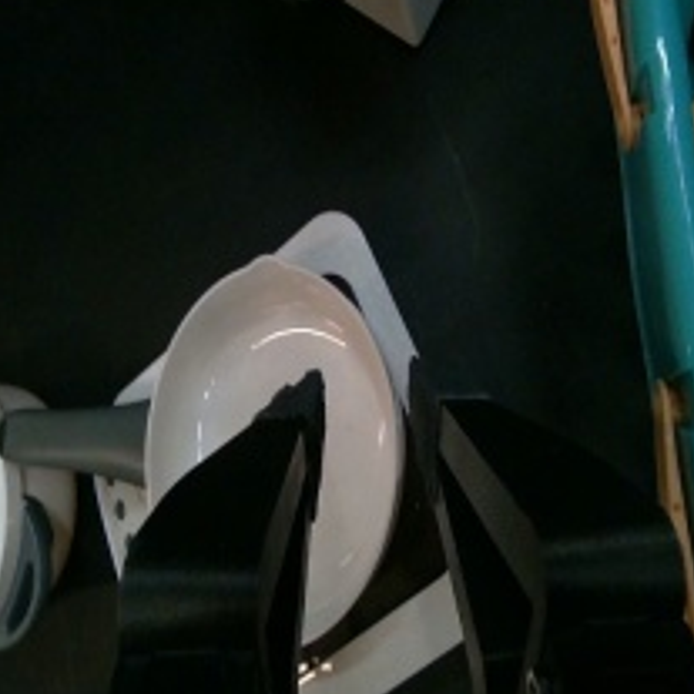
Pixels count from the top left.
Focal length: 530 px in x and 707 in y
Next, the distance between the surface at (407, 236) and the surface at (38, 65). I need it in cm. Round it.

28

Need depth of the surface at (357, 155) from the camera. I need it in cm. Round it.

28

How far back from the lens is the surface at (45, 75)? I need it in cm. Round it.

36

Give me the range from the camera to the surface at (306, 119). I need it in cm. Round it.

29

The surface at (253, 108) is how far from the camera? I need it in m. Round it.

0.31

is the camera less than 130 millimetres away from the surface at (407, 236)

no

